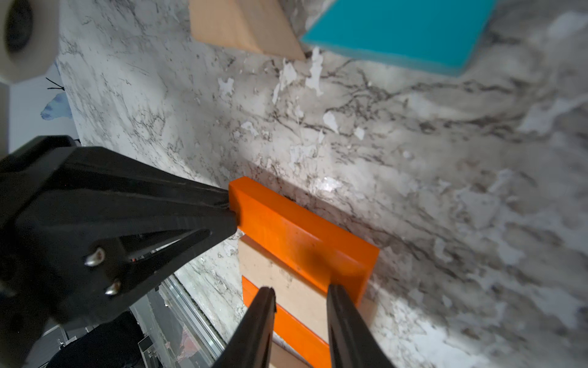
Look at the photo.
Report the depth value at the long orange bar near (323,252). Close to 9.1 centimeters.
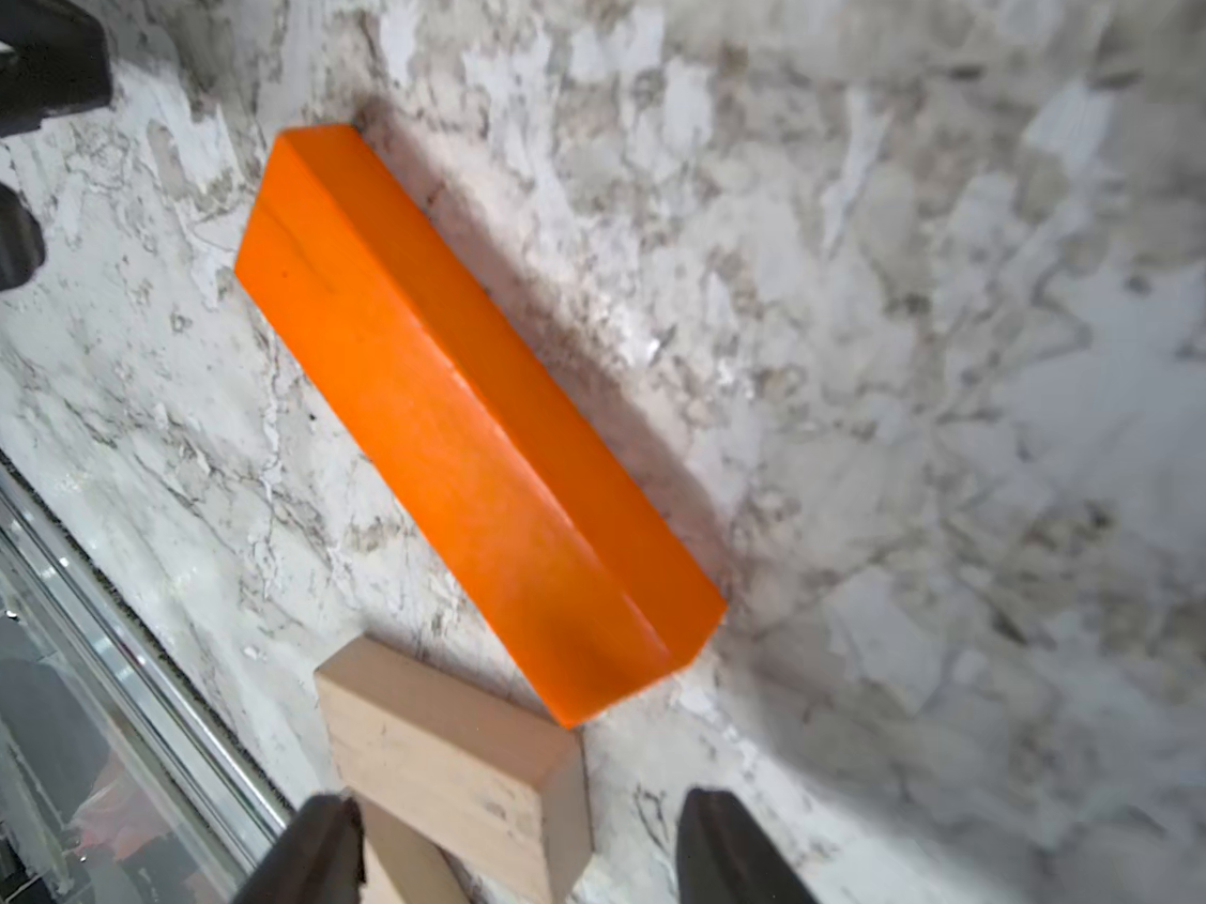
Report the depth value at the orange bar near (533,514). Close to 9.5 centimeters.
